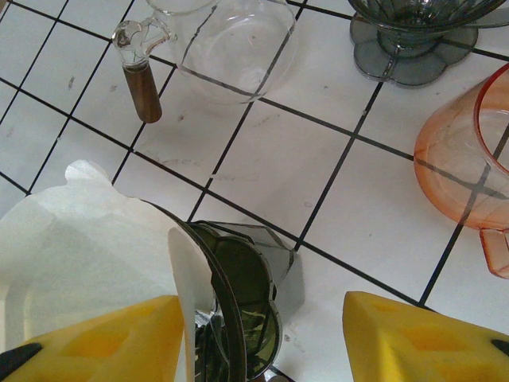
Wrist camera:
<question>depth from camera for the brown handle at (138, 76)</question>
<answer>Somewhere near 9.4 in.</answer>
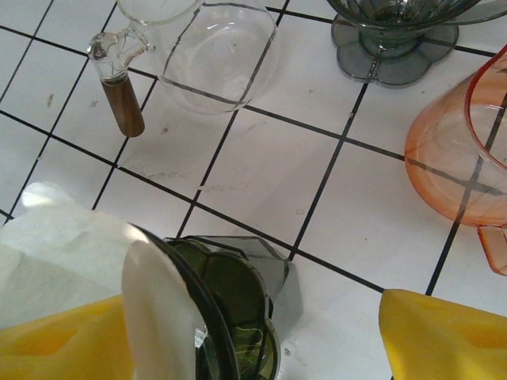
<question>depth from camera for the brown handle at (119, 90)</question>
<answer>Somewhere near 9.0 in.</answer>
